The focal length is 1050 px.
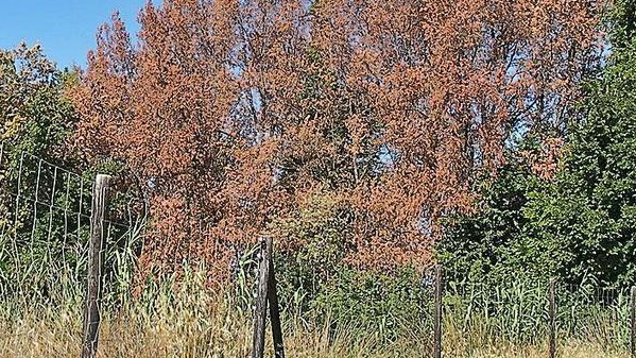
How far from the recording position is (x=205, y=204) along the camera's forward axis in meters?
27.2

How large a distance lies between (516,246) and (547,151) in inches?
97.1

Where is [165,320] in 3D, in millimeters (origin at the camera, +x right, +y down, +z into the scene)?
(-1127, 1038, 7822)

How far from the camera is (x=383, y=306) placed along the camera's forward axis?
1495 cm

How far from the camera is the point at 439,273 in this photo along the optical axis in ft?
39.2

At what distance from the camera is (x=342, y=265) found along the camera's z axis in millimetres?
23640

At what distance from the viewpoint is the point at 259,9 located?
27.8 meters

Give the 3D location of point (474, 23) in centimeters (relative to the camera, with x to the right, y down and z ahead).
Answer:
(366, -363, 2429)

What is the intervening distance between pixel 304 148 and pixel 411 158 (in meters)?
3.22

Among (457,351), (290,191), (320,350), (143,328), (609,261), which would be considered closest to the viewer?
(143,328)

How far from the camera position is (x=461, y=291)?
60.9ft

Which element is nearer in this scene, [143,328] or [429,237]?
[143,328]

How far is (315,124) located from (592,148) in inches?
291

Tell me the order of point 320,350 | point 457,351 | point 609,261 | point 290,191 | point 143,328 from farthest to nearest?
point 290,191, point 609,261, point 457,351, point 320,350, point 143,328

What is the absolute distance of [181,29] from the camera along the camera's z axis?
90.0 feet

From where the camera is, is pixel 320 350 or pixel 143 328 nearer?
pixel 143 328

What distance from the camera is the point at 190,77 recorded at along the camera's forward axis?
87.7ft

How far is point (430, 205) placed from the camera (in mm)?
24594

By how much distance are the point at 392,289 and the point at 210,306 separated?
770 centimetres

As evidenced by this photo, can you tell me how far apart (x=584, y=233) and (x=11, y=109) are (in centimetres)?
1581

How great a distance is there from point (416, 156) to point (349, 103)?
3228 mm

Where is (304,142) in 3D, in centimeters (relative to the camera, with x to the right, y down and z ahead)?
(-35, -92, 2660)

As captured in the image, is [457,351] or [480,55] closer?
[457,351]
